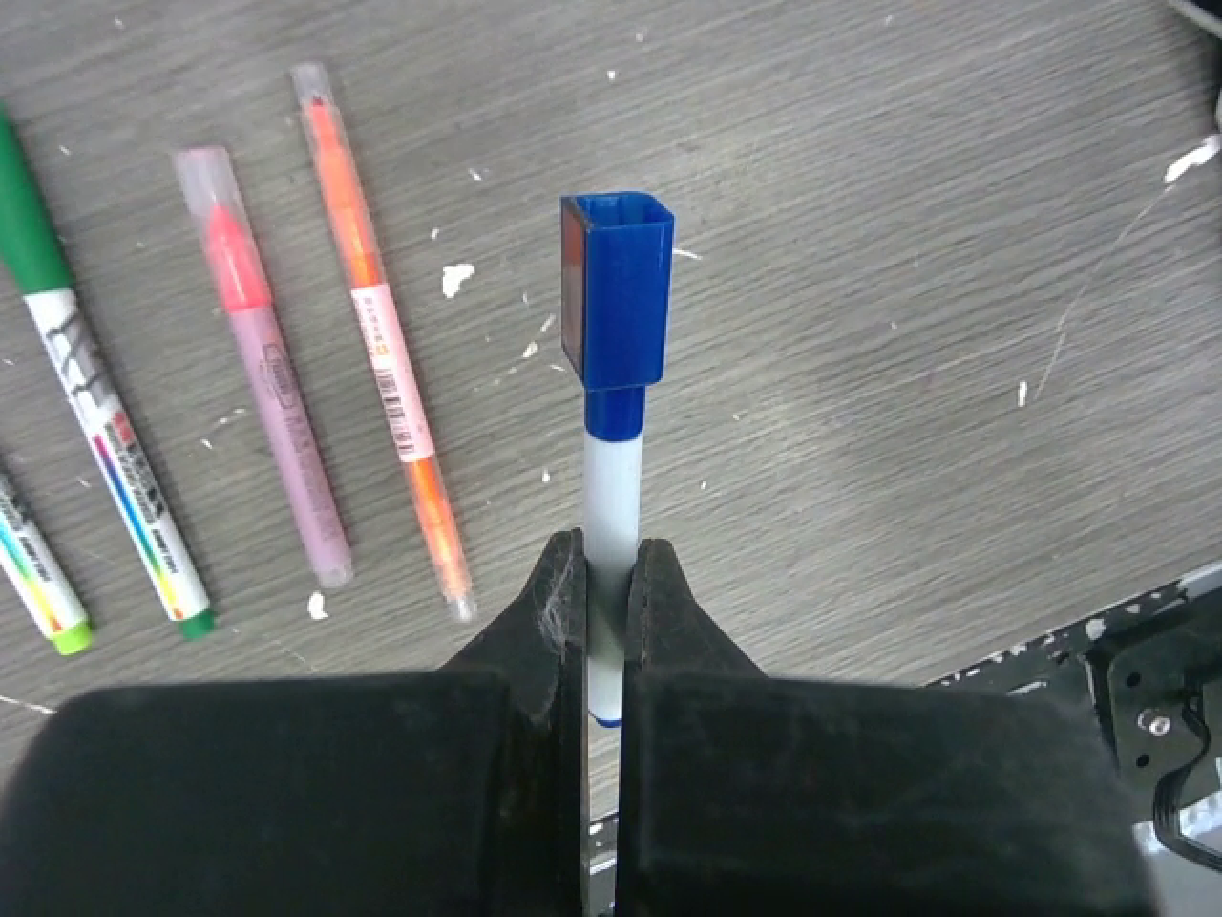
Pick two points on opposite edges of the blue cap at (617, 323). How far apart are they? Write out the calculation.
Physical size ≈ 3.5 cm
Edge pixels: (617, 193), (617, 440)
Size in pixels = 440 − 193 = 247 px
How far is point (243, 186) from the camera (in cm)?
18.9
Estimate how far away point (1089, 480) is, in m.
0.260
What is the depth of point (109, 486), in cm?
19.7
